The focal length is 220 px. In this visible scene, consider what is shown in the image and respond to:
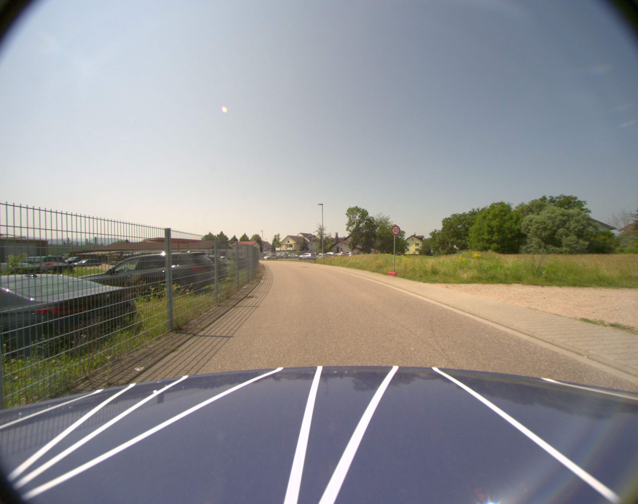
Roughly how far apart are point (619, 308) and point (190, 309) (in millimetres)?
10993

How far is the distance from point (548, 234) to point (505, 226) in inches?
239

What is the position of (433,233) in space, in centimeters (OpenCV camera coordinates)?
(3022, -558, 5991)

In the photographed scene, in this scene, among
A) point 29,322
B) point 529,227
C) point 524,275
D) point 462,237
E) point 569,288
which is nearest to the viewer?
point 29,322

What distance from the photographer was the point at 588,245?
39208mm

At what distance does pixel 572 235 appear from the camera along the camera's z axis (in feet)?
121

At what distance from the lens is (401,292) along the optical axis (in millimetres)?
8658

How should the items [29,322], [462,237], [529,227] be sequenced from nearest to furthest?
1. [29,322]
2. [529,227]
3. [462,237]

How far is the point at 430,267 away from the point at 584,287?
5.40m

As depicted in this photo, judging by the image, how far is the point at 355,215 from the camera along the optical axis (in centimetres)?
6804

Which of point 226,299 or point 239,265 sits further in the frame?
point 239,265

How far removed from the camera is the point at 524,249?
4098cm

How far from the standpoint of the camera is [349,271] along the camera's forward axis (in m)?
17.4

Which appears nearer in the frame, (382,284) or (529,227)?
(382,284)

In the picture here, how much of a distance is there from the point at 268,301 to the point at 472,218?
194 feet

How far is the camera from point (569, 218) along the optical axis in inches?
1494

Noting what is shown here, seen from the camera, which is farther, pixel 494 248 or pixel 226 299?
pixel 494 248

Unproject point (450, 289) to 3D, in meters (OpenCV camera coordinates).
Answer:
(5.02, 1.33, 8.61)

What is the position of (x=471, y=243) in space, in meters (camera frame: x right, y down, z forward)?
(31.36, -2.36, 46.52)

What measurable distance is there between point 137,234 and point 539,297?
416 inches

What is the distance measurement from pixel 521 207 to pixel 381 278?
53.6m

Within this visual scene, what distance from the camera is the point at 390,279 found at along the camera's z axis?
1219 cm

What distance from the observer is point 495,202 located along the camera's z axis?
48.4m
